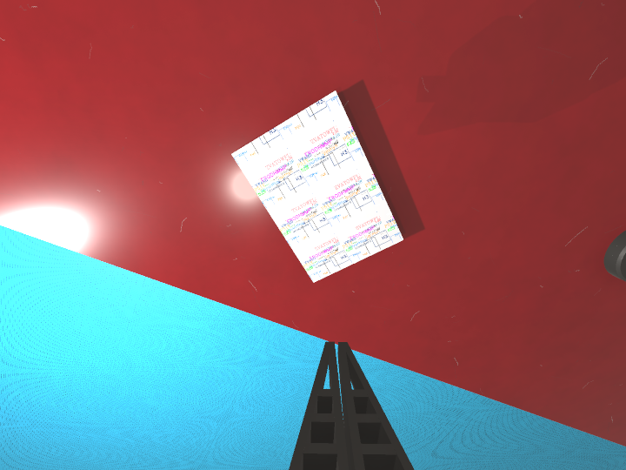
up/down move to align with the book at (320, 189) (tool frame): 0.006 metres up
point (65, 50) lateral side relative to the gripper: left
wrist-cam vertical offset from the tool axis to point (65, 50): 0.156 metres up
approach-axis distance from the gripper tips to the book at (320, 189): 0.251 metres
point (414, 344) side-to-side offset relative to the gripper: 0.163 metres right
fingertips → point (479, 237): 0.361 metres
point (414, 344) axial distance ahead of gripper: 0.270 metres
